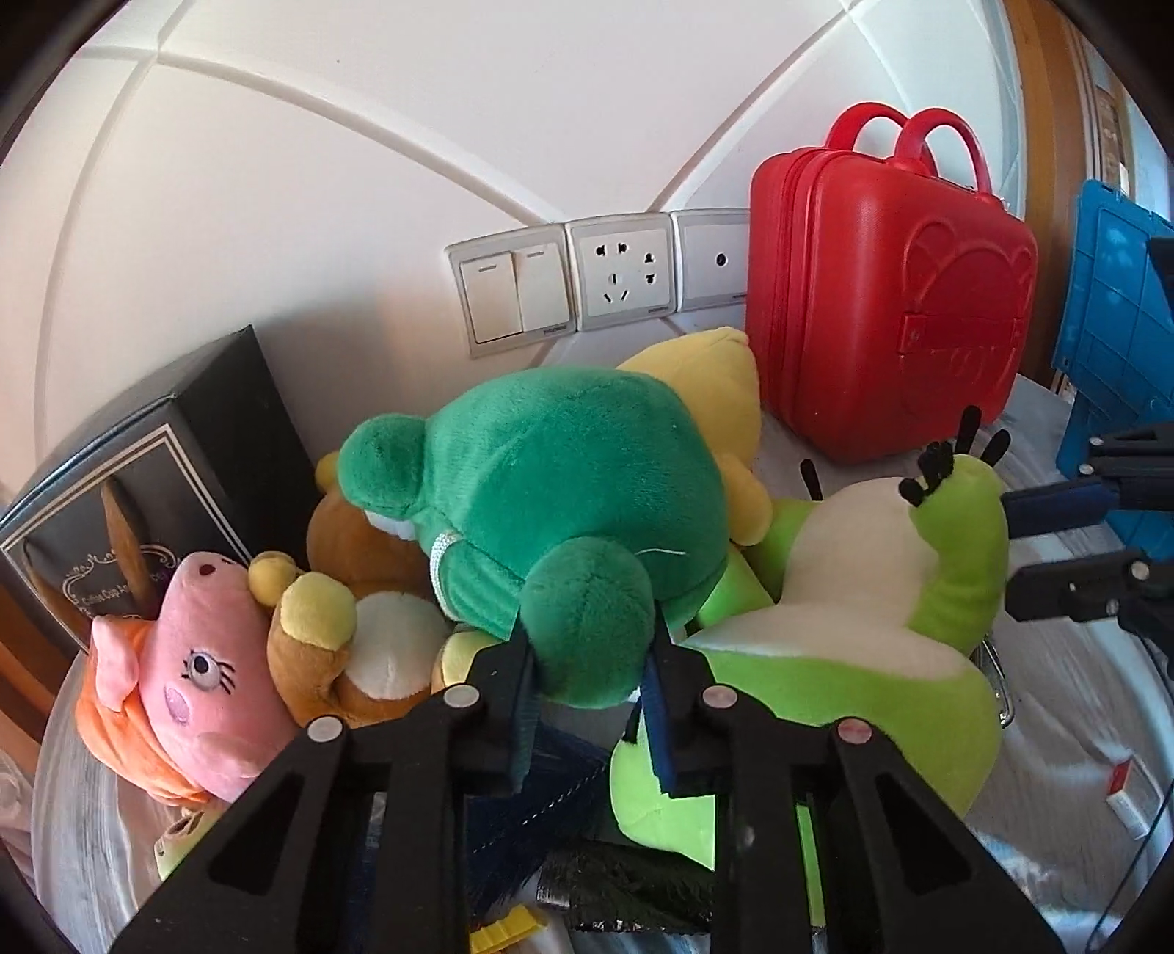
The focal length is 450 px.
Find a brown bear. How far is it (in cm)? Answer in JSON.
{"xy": [353, 639], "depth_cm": 14.8}
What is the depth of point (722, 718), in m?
0.073
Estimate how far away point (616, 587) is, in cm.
10.0
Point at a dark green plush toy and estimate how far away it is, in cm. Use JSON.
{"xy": [558, 470], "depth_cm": 12.4}
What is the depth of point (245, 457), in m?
0.197
